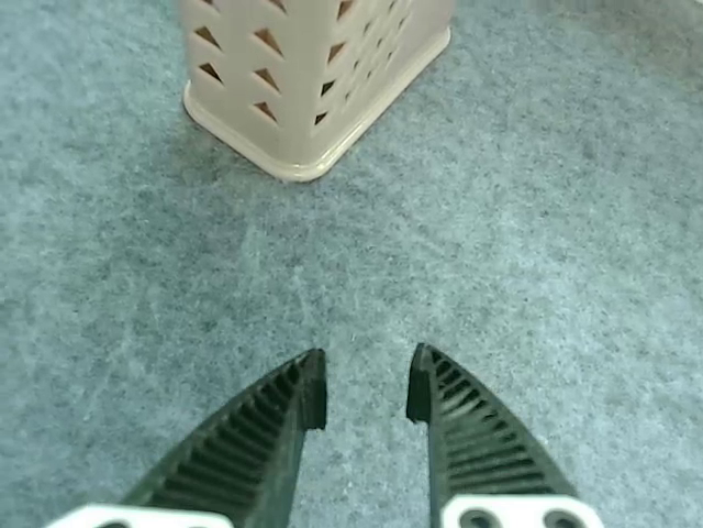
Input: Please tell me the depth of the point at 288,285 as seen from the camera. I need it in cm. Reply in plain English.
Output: The depth of the point at 288,285 is 19 cm.
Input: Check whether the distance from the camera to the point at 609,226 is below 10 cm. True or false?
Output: False.
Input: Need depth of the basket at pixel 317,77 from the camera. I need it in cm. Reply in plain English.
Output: As far as I can tell, the basket at pixel 317,77 is 16 cm from the camera.
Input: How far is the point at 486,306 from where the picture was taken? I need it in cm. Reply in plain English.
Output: The camera sees the point at 486,306 at a depth of 20 cm.
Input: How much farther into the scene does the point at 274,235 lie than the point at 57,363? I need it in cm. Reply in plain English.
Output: The extra depth of the point at 274,235 over the point at 57,363 is 4 cm.
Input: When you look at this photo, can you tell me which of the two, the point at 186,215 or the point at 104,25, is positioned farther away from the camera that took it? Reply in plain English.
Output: Between the point at 186,215 and the point at 104,25, the object deeper in the scene is the point at 104,25.
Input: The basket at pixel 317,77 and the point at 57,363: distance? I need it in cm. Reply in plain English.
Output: The basket at pixel 317,77 and the point at 57,363 sit about 12 cm from each other.
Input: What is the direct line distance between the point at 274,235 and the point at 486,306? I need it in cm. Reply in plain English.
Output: The Euclidean distance from the point at 274,235 to the point at 486,306 measures 9 cm.
